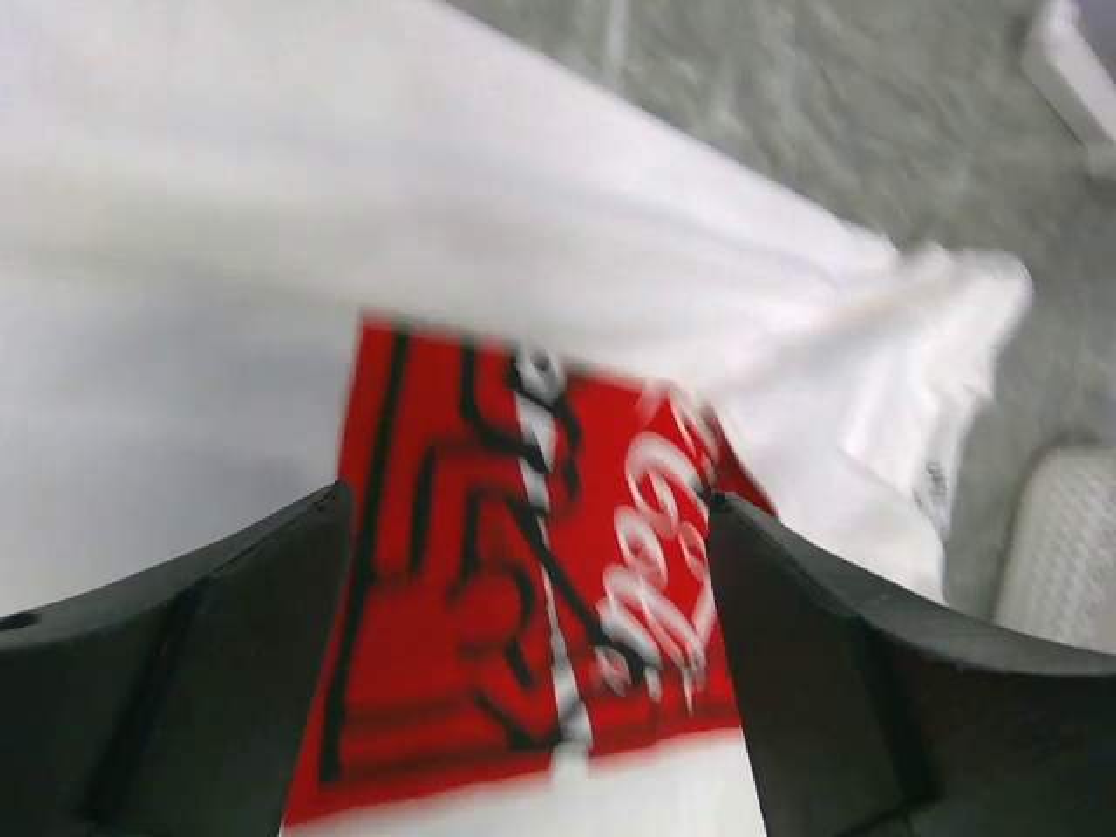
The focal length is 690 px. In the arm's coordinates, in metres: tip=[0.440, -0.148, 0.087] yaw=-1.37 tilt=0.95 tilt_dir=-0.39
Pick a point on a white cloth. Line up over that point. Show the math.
White cloth: at (234, 175)
Going straight down, the gripper lands at: (381, 449)
Error right in the image ~ -0.040 m
Error up in the image ~ 0.076 m
Image right, in the arm's axes = (cos(yaw), sin(yaw)) = (cos(-1.37), sin(-1.37)) = (0.199, -0.980)
Image up, in the arm's axes = (-sin(yaw), cos(yaw)) = (0.980, 0.199)
Move = error right * image right + error up * image up = -0.040 * (0.199, -0.980) + 0.076 * (0.980, 0.199) = (0.067, 0.054) m
Goal = tip + move = (0.440, -0.148) + (0.067, 0.054) = (0.507, -0.094) m
Distance to move = sqrt(0.067**2 + 0.054**2) = 0.086 m
Lined up before moving (within 0.02 m)? 0.086 >= 0.02, so no
